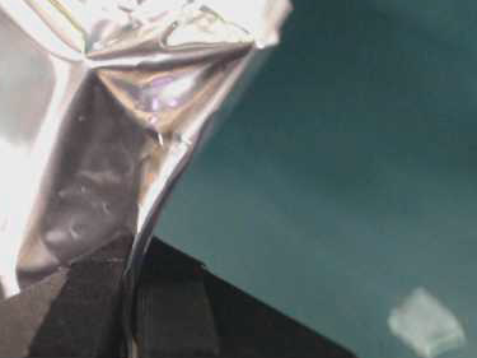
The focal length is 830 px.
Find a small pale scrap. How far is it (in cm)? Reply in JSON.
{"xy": [426, 324], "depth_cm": 18.4}
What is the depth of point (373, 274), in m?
0.19
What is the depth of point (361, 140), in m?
0.18
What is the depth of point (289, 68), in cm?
18.6
